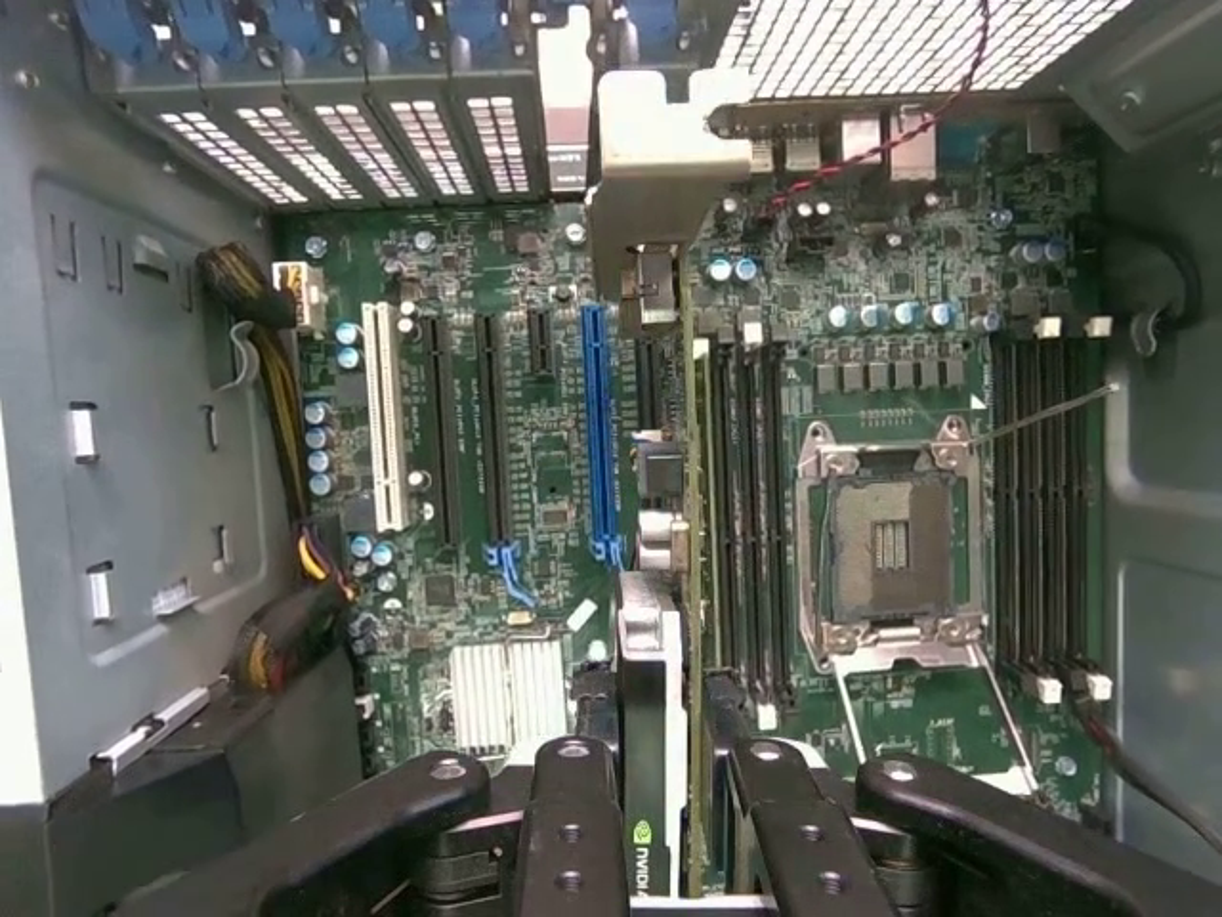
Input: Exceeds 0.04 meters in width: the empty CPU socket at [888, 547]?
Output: Yes
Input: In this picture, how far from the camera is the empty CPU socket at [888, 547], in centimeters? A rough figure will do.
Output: 31 centimeters
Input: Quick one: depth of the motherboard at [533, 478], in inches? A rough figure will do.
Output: 12 inches
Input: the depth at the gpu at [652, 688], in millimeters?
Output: 133 millimeters
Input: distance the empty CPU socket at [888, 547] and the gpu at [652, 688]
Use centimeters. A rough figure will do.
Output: 20 centimeters
